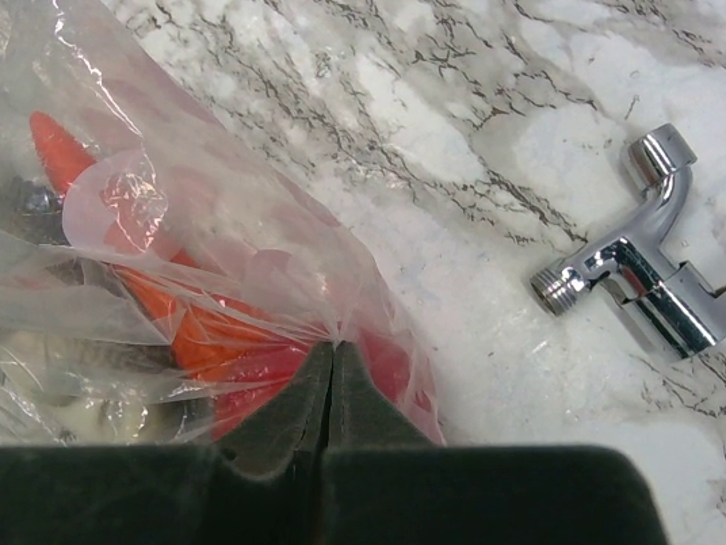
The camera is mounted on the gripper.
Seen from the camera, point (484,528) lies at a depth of 3.1 centimeters.
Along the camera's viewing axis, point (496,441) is 22.9 centimeters out.
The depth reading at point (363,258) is 23.2 centimeters.
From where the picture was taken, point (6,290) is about 21.2 centimeters away.
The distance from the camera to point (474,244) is 23.1 centimeters.
